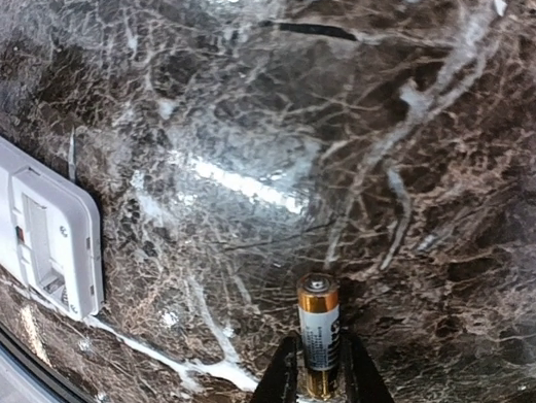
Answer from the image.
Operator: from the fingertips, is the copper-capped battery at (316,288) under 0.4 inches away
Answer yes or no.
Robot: no
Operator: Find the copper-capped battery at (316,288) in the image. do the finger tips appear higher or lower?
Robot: lower
